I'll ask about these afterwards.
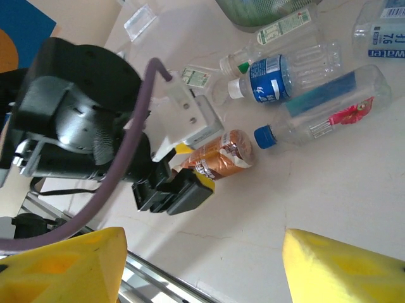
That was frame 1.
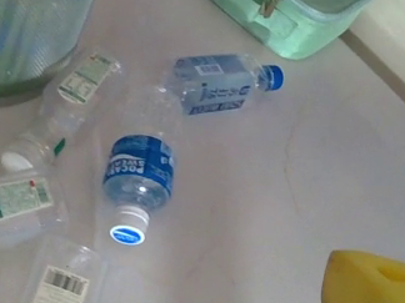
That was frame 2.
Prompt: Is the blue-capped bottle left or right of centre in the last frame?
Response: Left.

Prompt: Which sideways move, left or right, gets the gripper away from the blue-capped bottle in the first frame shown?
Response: Left.

